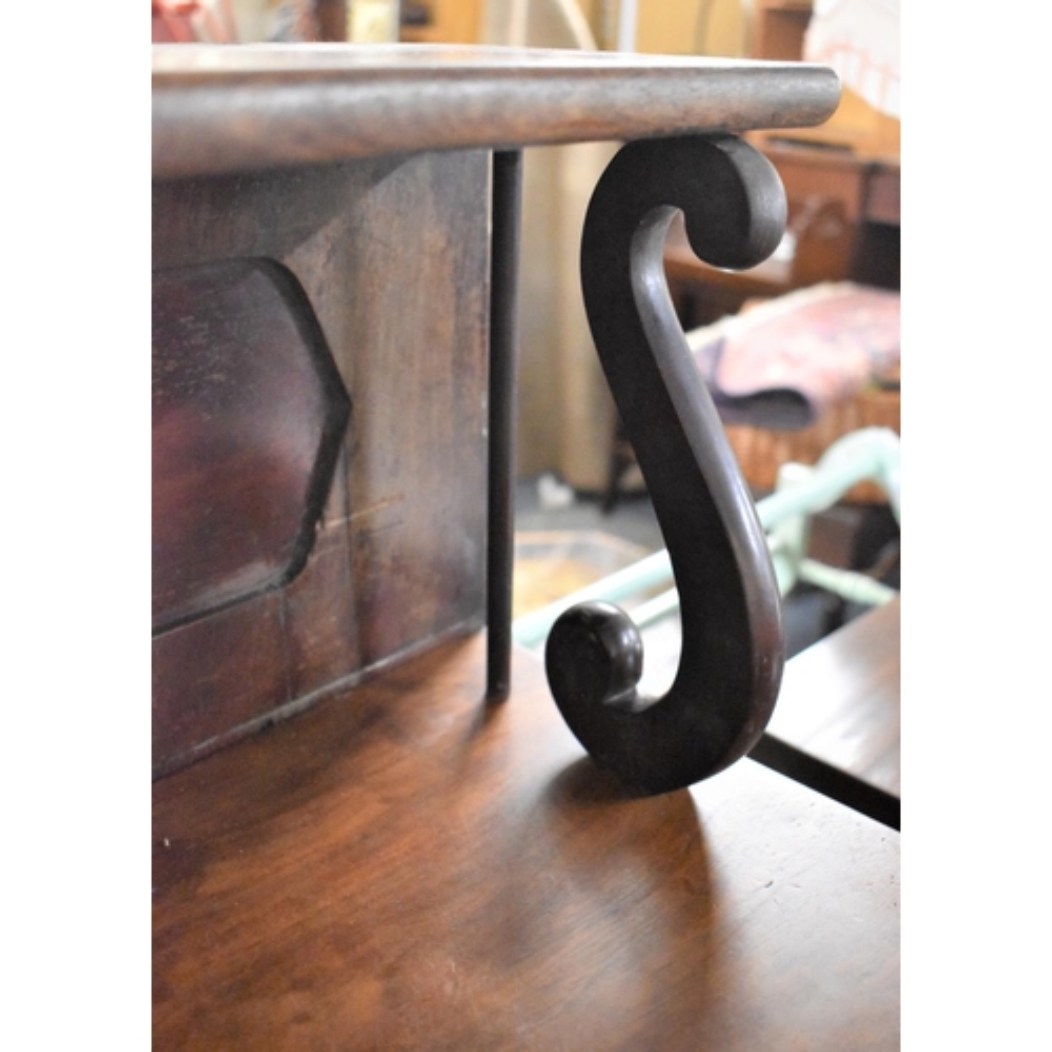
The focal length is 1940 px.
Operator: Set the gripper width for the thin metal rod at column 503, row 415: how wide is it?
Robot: ~10 mm
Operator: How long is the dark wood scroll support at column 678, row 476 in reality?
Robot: ~286 mm
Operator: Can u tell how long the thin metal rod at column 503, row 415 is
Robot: ~268 mm
